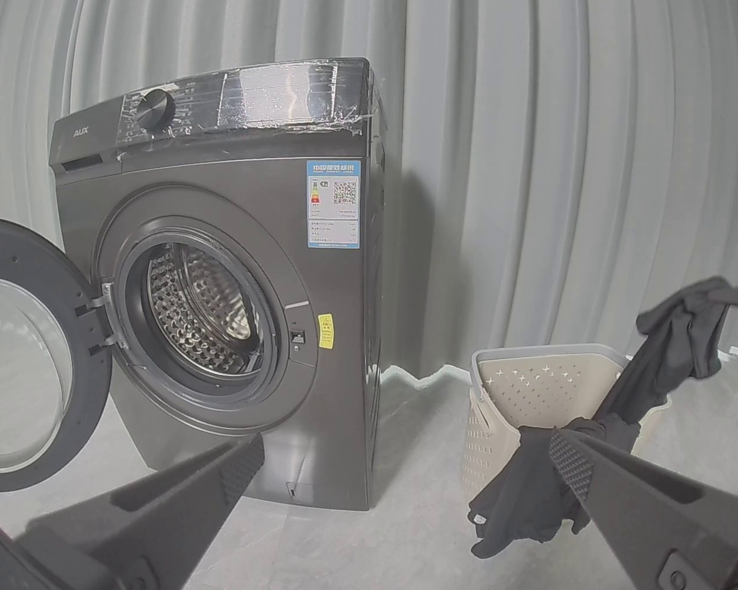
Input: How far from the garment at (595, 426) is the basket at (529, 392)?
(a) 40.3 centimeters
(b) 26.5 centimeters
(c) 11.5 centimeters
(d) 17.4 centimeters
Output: (b)
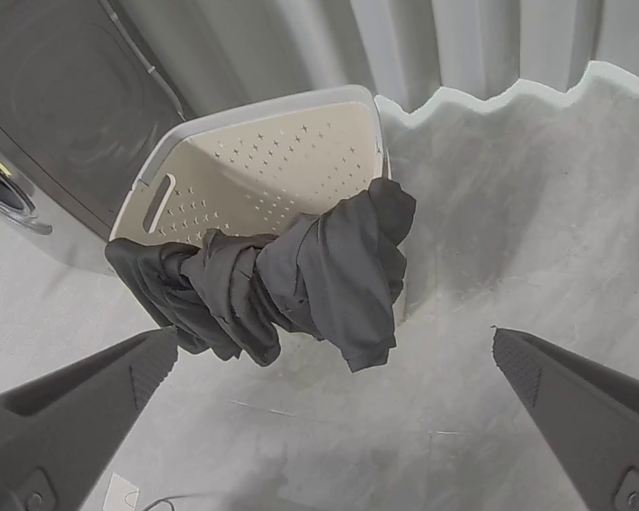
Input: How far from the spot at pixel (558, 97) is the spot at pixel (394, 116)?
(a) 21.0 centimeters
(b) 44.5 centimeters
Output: (b)
